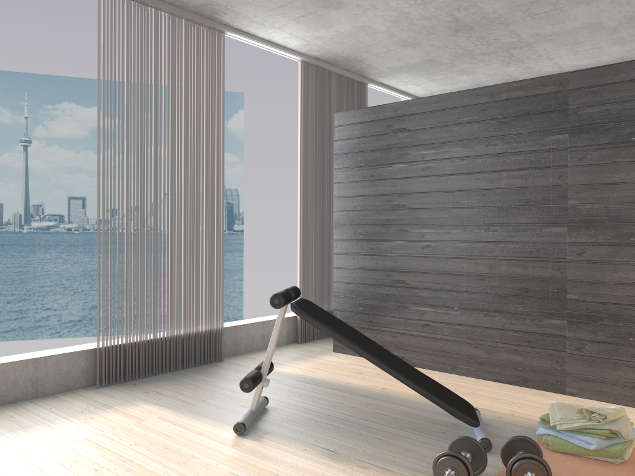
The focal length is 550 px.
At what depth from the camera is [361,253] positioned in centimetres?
473

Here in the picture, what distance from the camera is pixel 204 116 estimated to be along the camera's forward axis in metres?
4.47

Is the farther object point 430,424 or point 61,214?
point 61,214

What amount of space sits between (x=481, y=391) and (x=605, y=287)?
1.05 metres

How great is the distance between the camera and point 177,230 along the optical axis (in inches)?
166

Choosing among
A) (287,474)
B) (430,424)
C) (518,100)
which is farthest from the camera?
(518,100)

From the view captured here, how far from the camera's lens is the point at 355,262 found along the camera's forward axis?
477cm

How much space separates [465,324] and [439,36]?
8.07 ft

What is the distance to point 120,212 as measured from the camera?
104 ft

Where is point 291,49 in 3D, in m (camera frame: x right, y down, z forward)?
(-0.24, -1.74, 5.08)

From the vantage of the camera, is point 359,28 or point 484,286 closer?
point 484,286

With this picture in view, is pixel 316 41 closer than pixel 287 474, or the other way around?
pixel 287 474

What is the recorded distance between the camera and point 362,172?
15.5ft

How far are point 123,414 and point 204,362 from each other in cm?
125

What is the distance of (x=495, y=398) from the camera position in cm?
356

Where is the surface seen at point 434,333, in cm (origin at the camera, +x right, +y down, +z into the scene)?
(91, 74, 428)

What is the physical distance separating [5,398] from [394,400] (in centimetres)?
241

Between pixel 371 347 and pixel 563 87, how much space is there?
2.19 meters

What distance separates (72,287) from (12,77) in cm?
1191

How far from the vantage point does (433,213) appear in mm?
4280

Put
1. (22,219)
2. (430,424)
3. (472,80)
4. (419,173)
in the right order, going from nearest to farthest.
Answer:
1. (430,424)
2. (419,173)
3. (472,80)
4. (22,219)

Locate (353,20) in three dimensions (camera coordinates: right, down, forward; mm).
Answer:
(285, -1735, 4391)

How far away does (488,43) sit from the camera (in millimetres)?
4901
